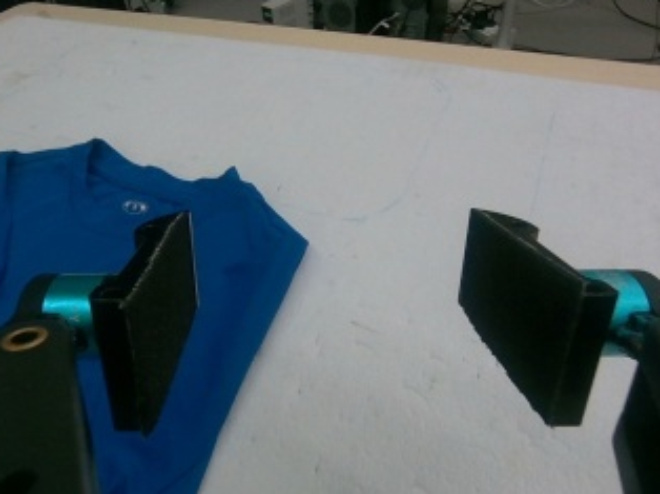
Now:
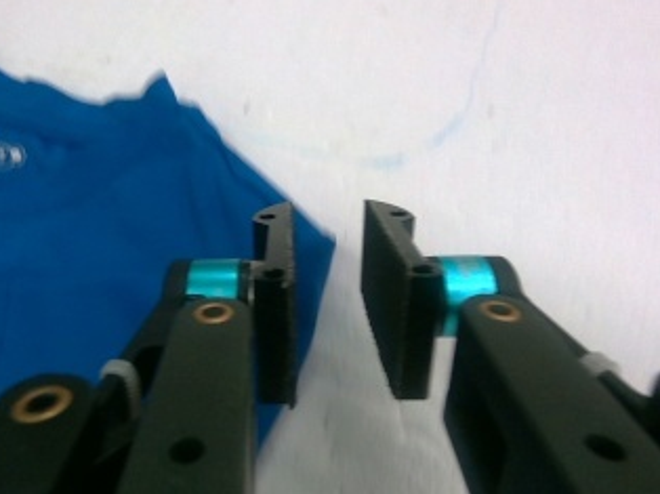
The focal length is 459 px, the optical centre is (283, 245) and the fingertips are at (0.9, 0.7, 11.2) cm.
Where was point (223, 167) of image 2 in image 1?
[266, 218]
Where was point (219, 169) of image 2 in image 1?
[264, 218]
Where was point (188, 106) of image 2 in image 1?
[247, 182]
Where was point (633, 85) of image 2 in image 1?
[495, 186]
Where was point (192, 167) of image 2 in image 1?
[249, 215]
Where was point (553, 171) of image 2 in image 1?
[447, 227]
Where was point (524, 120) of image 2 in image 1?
[435, 201]
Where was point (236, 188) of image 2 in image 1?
[273, 229]
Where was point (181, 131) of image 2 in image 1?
[243, 196]
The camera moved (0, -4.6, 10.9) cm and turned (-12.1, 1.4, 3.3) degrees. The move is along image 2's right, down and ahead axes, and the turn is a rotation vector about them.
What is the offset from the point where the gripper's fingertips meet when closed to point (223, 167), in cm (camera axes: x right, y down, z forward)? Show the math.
In image 1: (266, 218)
Lens distortion: small
With the camera's turn undone = (266, 218) rotated by (12.1, -1.4, -3.3) degrees = (249, 119)
Disparity in y = 119 - 167 = -48 px
Pixels from centre = 119 - 245 = -126 px
Depth = (focal length · move down - pixels from centre · move ahead) / disparity = (459 · (-4.6) - (-126) · 10.9) / (-48) = (-2111.4 - (-1373.4)) / (-48) = -738 / (-48) = 15.4 cm
Right of the camera = (x - centre x) · depth / focal length = (223 - 283) · 15.4 / 459 = -2.0 cm
Down from the camera = (y - centre y) · depth / focal length = (167 - 245) · 15.4 / 459 = -2.6 cm
From the fingertips = (right, down, depth) - fingertips = (-2.0, -2.6, 15.4) - (0.9, 0.7, 11.2) = (-2.9, -3.3, 4.2) cm
Between the fingers? no
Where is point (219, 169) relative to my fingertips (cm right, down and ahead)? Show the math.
In image 1: (264, 218)
Lens distortion: small
With the camera's turn undone = (264, 218) rotated by (12.1, -1.4, -3.3) degrees = (247, 119)
Disparity in y = 119 - 169 = -50 px
Pixels from centre = 119 - 245 = -126 px
Depth = (focal length · move down - pixels from centre · move ahead) / disparity = (459 · (-4.6) - (-126) · 10.9) / (-50) = (-2111.4 - (-1373.4)) / (-50) = -738 / (-50) = 14.8 cm
Right of the camera = (x - centre x) · depth / focal length = (219 - 283) · 14.8 / 459 = -2.1 cm
Down from the camera = (y - centre y) · depth / focal length = (169 - 245) · 14.8 / 459 = -2.5 cm
From the fingertips = (right, down, depth) - fingertips = (-2.1, -2.5, 14.8) - (0.9, 0.7, 11.2) = (-3.0, -3.2, 3.6) cm
Between the fingers? no
